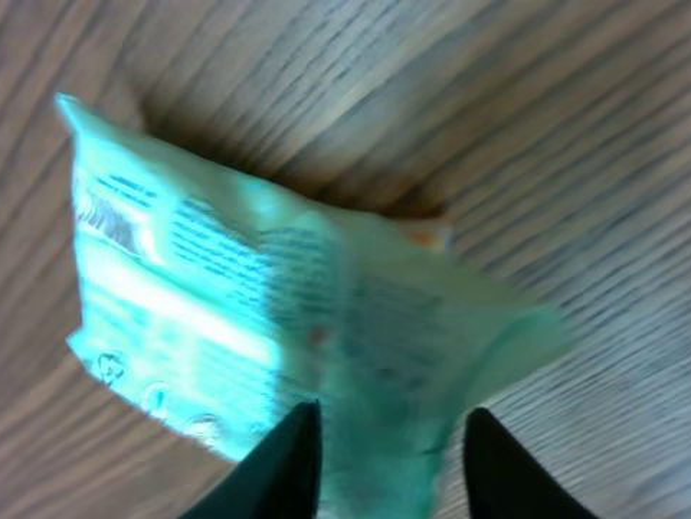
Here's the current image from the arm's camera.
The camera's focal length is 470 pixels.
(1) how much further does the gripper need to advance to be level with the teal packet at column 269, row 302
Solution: 23 millimeters
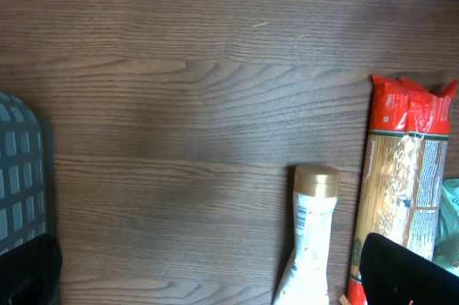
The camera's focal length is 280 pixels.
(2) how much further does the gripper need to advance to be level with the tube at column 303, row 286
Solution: 149 millimeters
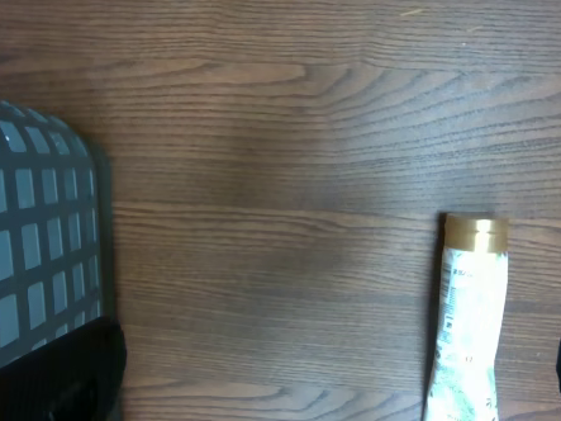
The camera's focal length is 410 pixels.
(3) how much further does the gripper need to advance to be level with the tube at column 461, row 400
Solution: 151 millimeters
